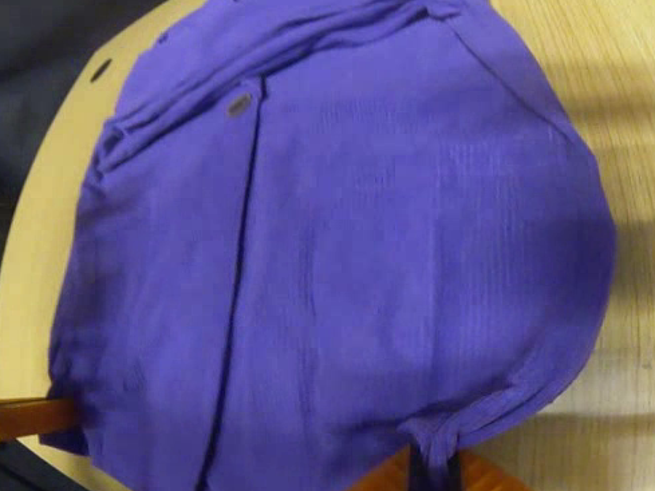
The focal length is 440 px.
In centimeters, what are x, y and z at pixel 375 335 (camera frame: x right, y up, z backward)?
(1.9, -4.0, -16.6)

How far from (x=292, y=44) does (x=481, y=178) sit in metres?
0.16

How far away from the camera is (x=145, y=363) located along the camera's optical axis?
0.23m

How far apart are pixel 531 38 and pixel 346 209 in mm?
158

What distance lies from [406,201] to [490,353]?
0.264 feet

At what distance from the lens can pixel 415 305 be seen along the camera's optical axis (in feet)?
0.53

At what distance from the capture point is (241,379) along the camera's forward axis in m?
0.19

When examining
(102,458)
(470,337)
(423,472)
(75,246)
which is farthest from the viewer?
(75,246)

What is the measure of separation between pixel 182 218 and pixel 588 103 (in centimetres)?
23.6

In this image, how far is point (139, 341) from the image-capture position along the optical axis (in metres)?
0.24

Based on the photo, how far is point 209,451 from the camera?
193 millimetres

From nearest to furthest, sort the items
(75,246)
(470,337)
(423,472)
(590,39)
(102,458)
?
(423,472)
(470,337)
(590,39)
(102,458)
(75,246)

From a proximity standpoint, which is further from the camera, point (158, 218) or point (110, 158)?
point (110, 158)

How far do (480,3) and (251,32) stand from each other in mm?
156

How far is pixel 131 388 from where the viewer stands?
0.24 m

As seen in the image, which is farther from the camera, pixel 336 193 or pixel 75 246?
pixel 75 246

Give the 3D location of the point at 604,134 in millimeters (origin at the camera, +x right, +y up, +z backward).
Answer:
(122, 62, -160)

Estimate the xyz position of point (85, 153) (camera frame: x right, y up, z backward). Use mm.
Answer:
(-310, 135, -469)

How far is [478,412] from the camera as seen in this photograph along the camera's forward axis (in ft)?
0.43

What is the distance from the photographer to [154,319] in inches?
9.52

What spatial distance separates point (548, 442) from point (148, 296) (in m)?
0.24

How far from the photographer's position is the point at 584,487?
0.11 meters

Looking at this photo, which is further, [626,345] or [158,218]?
[158,218]
